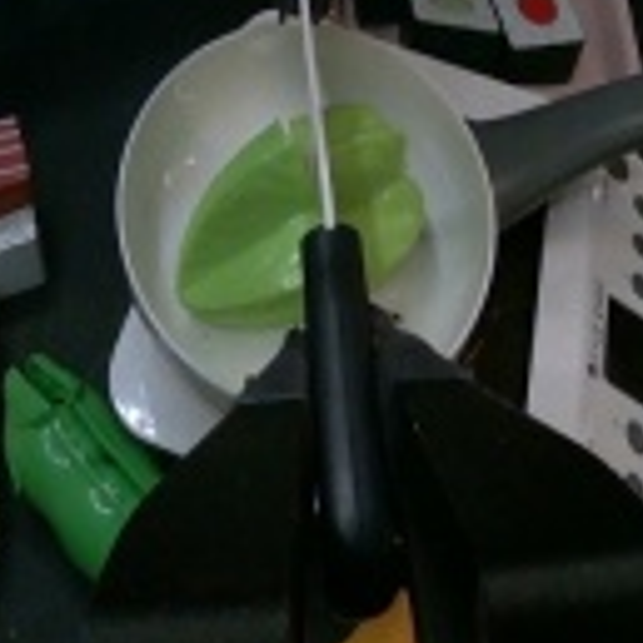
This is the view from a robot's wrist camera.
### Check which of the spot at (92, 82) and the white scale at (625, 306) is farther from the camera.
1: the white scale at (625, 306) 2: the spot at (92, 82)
2

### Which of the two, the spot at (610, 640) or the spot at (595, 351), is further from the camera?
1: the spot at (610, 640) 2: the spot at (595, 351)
2

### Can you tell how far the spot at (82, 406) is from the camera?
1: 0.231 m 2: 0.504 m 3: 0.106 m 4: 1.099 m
1

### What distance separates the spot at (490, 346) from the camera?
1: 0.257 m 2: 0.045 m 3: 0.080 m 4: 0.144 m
1

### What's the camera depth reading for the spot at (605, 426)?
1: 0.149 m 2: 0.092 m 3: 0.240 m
3

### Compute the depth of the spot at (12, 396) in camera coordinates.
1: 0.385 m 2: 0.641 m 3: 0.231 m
3

